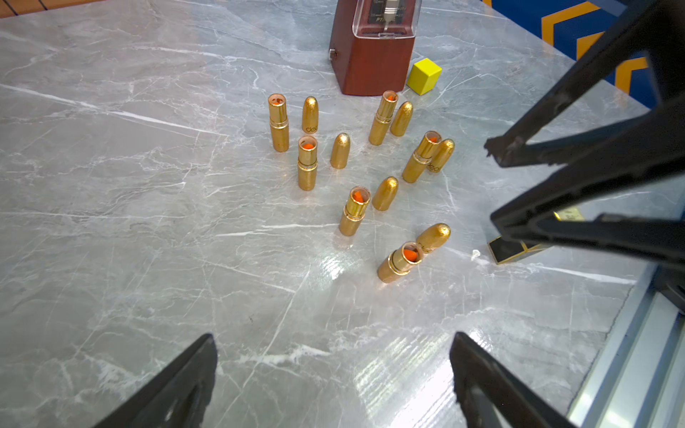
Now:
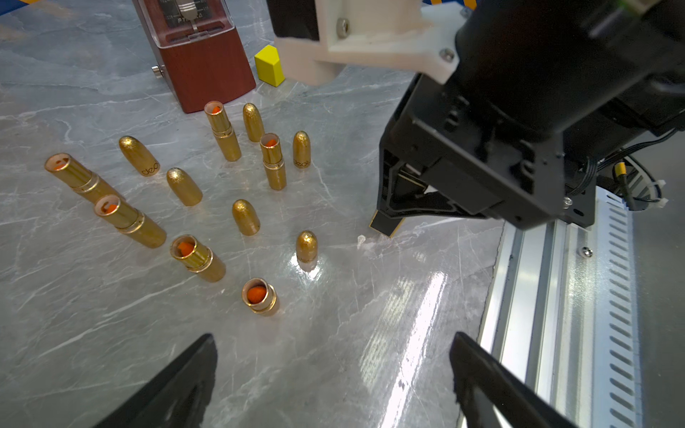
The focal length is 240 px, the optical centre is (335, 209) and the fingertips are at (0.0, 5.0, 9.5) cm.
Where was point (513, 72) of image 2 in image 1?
out of view
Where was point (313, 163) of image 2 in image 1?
[442, 171]
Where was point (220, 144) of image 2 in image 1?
[373, 127]
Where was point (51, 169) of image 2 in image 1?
[270, 103]
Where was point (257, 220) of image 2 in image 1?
[392, 200]
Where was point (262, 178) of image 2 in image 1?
[396, 168]
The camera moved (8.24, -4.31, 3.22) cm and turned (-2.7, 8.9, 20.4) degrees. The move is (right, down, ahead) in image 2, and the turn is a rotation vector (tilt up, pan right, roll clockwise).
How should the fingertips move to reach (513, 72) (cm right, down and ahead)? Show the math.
Match in image 1: out of view, so can't triangulate
Depth ~ 7.9 cm
Right of the camera ~ 5.9 cm
Down from the camera ~ -4.2 cm
Offset = (right, down, depth) - fingertips = (5.9, -4.2, 7.9) - (0.0, 5.0, 9.5) = (5.9, -9.2, -1.6) cm
Would the fingertips close on that exact spot? no
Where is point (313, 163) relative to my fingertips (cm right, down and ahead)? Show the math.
Match in image 1: (442, 171)
Lens distortion: small
Corrected for the turn = (442, 171) rotated by (2.7, -8.9, -20.4) degrees = (381, 134)
Parallax in x = 381 - 313 = 68 px
Pixels from centre = 381 - 335 = 46 px
Depth = (focal length * move right - pixels from centre * move ahead) / parallax = (240 * 8.24 - 46 * 3.22) / 68 = (1977.6 - 148.12) / 68 = 1829.48 / 68 = 26.9 cm
Right of the camera ~ -2.5 cm
Down from the camera ~ -4.8 cm
Offset = (right, down, depth) - fingertips = (-2.5, -4.8, 26.9) - (0.0, 5.0, 9.5) = (-2.5, -9.8, 17.4) cm
Would the fingertips close on that exact spot? no
